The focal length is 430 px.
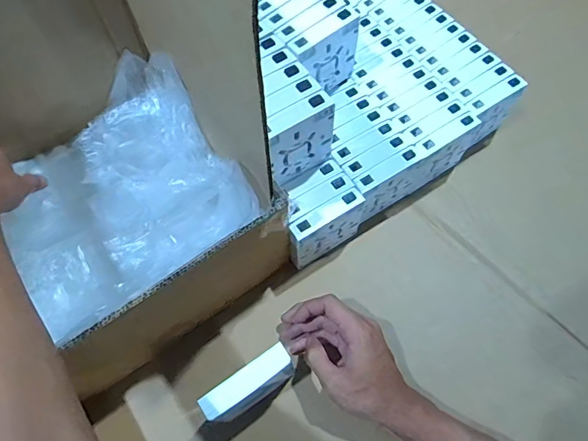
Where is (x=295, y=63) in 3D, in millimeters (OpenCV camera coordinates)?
(1, -151, 411)

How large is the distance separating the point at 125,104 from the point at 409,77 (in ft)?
1.184

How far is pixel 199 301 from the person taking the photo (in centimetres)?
45.6

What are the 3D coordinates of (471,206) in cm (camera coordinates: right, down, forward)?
(22.5, -1.8, 54.1)

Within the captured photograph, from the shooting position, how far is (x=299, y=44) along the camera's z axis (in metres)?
0.431

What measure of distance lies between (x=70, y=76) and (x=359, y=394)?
46.6cm

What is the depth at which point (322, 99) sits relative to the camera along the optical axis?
394mm

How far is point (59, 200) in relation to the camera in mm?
470

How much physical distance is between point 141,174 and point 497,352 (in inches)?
16.68

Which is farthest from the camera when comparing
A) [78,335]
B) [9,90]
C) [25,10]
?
[9,90]

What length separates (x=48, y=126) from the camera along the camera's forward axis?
519 millimetres

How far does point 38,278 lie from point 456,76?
0.513 metres

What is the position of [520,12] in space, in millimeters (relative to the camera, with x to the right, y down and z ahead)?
(343, -314, 647)

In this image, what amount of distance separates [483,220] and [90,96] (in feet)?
1.684

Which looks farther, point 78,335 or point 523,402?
point 523,402

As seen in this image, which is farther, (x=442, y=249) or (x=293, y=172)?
(x=442, y=249)

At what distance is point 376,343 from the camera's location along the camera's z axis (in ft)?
1.309

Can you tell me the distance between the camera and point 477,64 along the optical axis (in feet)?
1.719

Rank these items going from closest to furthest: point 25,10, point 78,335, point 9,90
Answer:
point 78,335 → point 25,10 → point 9,90

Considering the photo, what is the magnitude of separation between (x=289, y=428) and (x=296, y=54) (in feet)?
1.225

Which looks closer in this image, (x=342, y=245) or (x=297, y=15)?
(x=297, y=15)

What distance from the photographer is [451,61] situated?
527 mm

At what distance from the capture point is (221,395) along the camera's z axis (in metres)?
0.364
